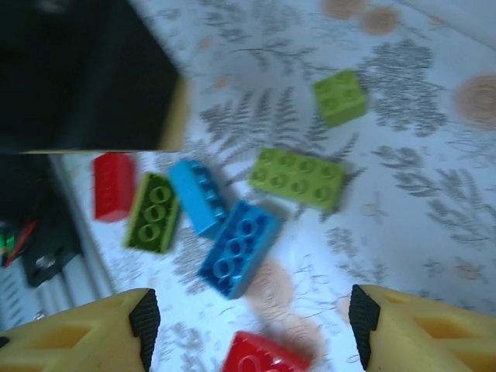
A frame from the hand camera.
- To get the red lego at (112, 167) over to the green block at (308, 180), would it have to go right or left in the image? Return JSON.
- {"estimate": "right"}
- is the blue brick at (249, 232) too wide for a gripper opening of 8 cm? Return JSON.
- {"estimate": false}
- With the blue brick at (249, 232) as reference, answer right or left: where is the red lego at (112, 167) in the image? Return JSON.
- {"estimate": "left"}
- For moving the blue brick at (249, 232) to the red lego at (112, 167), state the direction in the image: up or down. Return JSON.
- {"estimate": "up"}
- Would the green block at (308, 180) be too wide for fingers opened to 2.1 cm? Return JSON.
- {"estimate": true}
